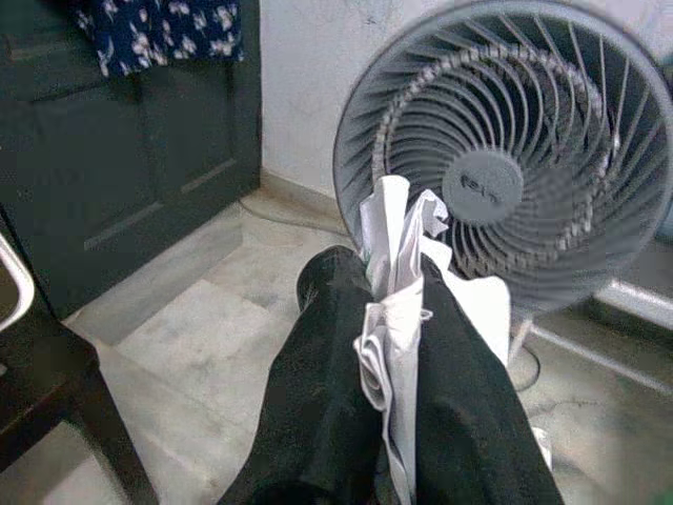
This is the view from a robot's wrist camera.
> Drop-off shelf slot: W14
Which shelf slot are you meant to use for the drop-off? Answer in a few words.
Slot W14
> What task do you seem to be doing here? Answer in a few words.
Handling a crumpled white cloth-like item
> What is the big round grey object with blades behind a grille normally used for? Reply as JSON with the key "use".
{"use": "blowing air to cool a room"}
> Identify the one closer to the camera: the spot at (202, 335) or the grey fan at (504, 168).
grey fan at (504, 168)
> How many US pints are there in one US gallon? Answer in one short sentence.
There are 8 US pints in one US gallon.
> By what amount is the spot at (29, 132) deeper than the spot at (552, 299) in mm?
447
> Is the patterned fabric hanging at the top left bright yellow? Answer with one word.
No
